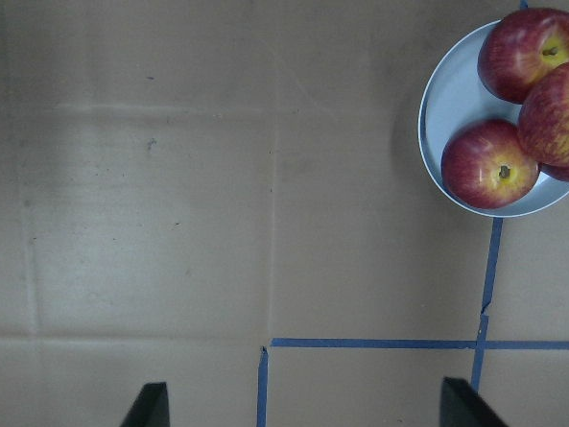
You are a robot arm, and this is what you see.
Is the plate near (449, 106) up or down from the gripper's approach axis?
up

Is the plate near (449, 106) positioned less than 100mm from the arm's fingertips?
no

